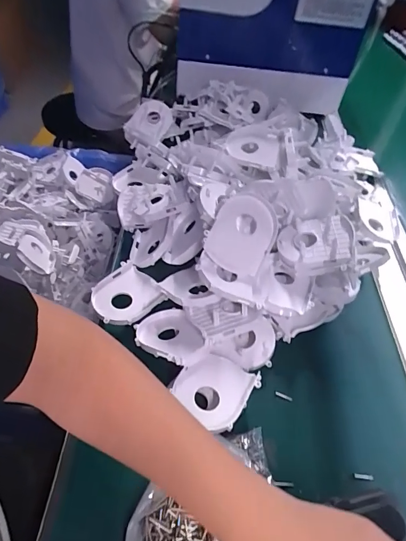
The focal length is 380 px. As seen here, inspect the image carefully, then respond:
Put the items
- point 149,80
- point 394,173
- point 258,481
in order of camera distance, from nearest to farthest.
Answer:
point 258,481 < point 149,80 < point 394,173

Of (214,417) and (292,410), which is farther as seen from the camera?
(292,410)

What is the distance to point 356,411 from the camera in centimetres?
37.8

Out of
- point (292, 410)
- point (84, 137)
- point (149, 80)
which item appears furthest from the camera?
point (84, 137)

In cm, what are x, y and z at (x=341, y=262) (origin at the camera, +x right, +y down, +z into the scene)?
(14.5, -0.9, 39.3)

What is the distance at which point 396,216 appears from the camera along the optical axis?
508mm

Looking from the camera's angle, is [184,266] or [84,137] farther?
[84,137]

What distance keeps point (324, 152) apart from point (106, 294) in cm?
40.2

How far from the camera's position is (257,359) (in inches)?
15.13

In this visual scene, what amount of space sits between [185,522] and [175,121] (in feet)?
1.934

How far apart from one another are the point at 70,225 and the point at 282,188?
48.3 centimetres

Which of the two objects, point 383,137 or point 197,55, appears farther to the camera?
point 383,137

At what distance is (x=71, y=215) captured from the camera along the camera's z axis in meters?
0.773

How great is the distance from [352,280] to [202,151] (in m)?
0.242

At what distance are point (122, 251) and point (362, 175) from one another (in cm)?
42.1

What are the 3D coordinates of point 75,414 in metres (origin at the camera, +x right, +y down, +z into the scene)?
(-0.094, 0.107, 0.279)

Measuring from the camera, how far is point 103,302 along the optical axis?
419 millimetres

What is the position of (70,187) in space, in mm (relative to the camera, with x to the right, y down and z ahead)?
(-279, -176, 791)

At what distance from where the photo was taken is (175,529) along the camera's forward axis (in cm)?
30.2

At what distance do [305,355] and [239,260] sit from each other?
12.5cm

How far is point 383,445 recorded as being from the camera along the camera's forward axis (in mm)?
364

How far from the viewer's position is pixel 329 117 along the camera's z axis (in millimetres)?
727

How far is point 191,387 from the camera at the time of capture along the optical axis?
1.153 feet
